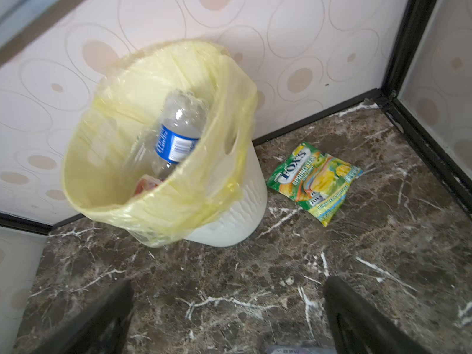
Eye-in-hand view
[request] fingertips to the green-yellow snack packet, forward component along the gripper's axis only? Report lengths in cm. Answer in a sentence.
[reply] The fingertips would come level with the green-yellow snack packet after a forward move of 29.7 centimetres.
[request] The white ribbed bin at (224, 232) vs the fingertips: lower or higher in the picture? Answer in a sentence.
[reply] In the picture, the white ribbed bin at (224, 232) appears higher than the fingertips.
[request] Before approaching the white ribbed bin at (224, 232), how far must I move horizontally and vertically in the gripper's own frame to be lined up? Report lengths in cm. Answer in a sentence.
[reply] In gripper coordinates, pointing the fingers straight at the white ribbed bin at (224, 232) calls for a shift of 0.5 centimetres left and 15.7 centimetres down.
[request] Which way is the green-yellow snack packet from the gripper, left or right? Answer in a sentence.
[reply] Aligning the TCP with the green-yellow snack packet requires a shift to the right.
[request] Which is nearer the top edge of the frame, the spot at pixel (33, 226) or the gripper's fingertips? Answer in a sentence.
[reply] The spot at pixel (33, 226) is nearer the top of the frame than the gripper's fingertips.
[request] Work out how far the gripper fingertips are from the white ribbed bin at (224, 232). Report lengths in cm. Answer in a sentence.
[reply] From the end effector fingertips to the white ribbed bin it is 26.2 centimetres.
